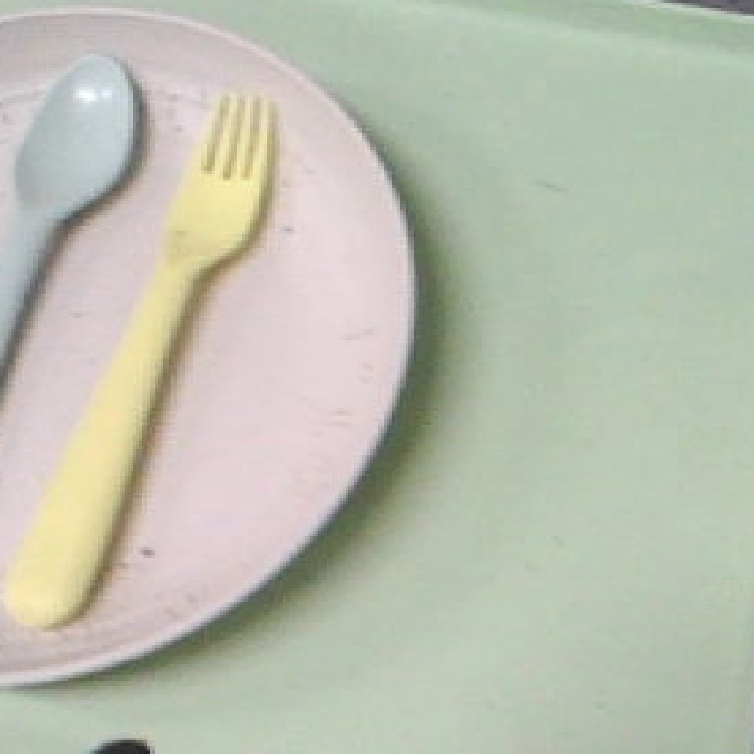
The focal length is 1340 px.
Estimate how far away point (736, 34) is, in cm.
39.5
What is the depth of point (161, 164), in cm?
39.1
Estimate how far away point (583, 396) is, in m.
0.359
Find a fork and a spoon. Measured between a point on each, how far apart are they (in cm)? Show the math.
Fork: at (221, 194), depth ~ 38.2 cm
Spoon: at (77, 151), depth ~ 38.6 cm
Gap across the image ~ 4.4 cm
Depth gap = 38.6 - 38.2 = 0.4 cm
Distance = sqrt(gap across the image**2 + depth gap**2) = sqrt(4.4**2 + 0.4**2) = 4.4 cm
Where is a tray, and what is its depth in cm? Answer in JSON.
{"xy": [483, 722], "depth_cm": 32.4}
